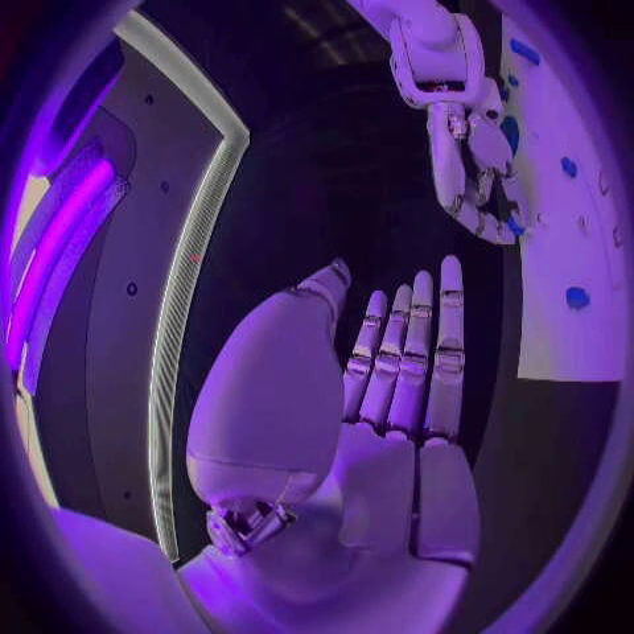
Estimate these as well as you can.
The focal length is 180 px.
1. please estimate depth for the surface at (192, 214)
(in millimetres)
1047 mm
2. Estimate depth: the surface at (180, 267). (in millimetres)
1027 mm
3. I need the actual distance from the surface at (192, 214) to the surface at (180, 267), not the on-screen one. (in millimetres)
328 mm
